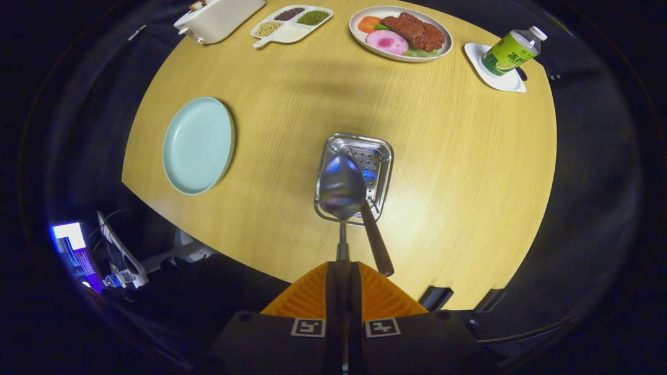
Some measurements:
distance camera to the pale blue plate at pixel 198,144 (inches) = 13
depth to the oval dish at pixel 446,48 (inches) = 9
farther object (the wooden table at pixel 440,159 | the spoon at pixel 341,187) = wooden table
